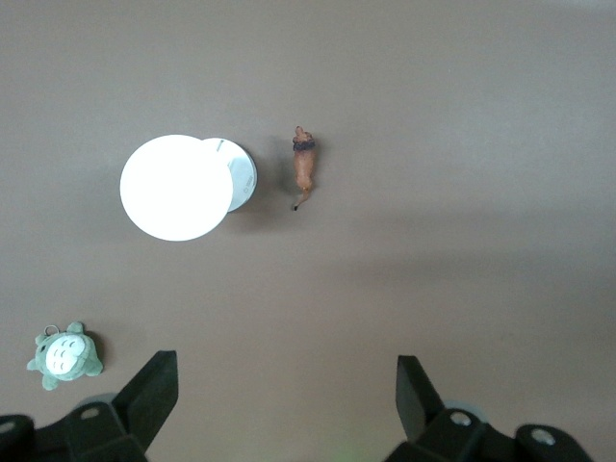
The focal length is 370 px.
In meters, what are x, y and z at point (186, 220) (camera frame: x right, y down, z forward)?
(-0.134, -0.015, 0.400)

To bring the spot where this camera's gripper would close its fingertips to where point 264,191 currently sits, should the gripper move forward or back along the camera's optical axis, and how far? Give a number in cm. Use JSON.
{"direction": "forward", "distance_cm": 46.0}

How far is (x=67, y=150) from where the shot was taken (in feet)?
1.98

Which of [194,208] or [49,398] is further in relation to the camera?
[49,398]

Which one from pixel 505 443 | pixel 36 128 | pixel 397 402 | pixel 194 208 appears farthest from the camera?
pixel 36 128

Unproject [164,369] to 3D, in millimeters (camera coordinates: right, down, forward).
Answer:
(-54, 49, 137)

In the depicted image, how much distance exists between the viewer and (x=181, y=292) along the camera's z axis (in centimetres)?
64.6

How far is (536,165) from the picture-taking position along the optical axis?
0.63 m

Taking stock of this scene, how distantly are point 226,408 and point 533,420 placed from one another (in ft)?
1.90

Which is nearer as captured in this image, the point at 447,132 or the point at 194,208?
the point at 194,208

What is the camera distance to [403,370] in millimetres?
139

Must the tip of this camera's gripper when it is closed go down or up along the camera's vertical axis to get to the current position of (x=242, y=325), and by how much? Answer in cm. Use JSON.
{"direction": "down", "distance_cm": 9.8}

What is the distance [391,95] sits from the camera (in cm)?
60.7

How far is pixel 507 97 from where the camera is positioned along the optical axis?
2.011 ft

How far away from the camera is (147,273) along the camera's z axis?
640 mm

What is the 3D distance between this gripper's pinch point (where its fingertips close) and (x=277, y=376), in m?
0.55

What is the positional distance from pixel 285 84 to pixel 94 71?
0.995 ft

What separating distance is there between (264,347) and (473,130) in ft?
1.70

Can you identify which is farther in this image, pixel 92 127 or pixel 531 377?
pixel 531 377

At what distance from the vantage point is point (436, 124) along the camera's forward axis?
0.62 m

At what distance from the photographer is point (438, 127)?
61.7 centimetres

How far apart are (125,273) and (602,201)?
0.83m

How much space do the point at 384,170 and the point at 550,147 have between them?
0.28 metres

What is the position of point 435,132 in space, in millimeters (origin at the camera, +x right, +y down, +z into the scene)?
(207, -171, 618)

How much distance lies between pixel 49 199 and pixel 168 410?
2.037 ft

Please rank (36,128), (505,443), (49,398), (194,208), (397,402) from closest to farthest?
(505,443) → (397,402) → (194,208) → (36,128) → (49,398)

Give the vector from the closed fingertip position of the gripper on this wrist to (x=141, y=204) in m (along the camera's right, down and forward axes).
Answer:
(-0.170, -0.095, 0.229)
